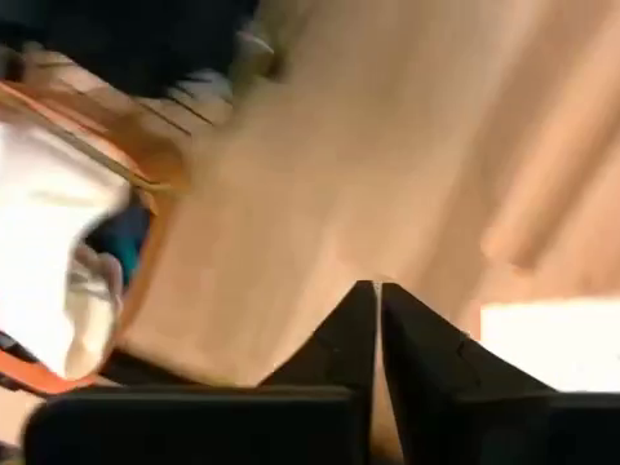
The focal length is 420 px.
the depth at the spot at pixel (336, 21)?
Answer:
27 cm
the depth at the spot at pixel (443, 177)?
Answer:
29 cm
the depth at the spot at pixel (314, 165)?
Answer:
31 cm
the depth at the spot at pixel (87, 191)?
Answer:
26 cm
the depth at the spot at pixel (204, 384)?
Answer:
39 cm
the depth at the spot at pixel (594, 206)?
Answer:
28 cm
